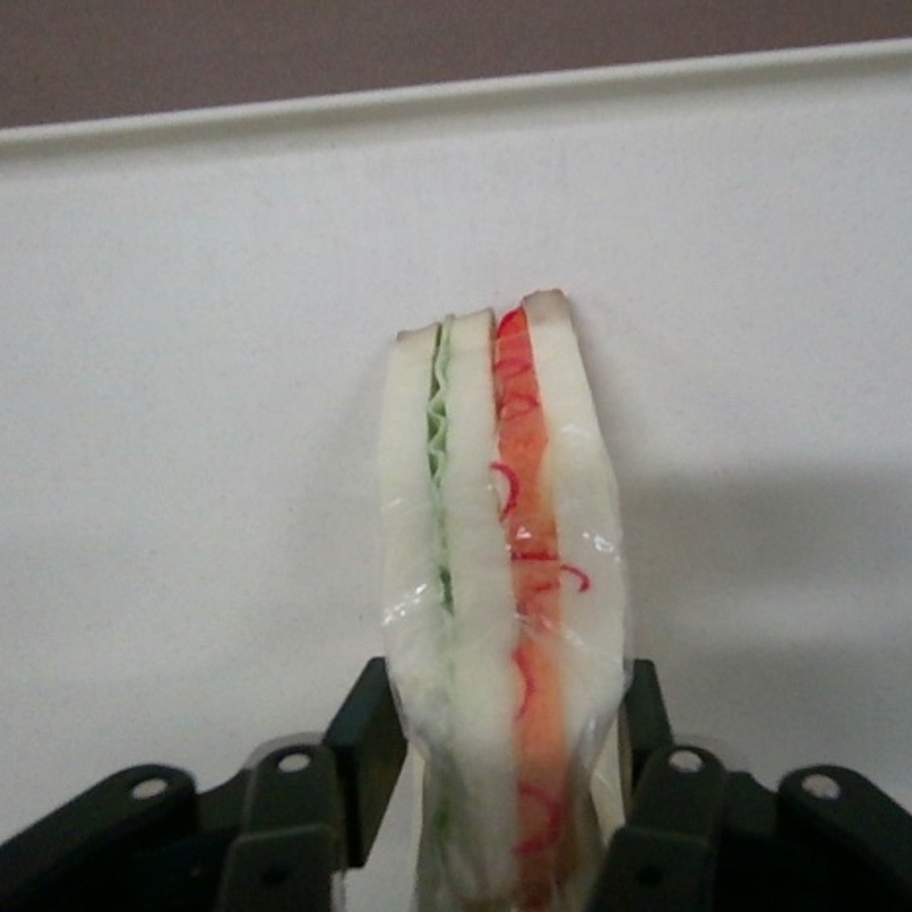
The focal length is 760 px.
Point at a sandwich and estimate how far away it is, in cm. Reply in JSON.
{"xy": [498, 561], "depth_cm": 14.2}
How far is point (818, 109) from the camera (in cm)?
20.0
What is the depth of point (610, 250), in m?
0.204
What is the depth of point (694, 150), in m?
0.201
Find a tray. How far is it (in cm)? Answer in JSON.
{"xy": [881, 362], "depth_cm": 20.5}
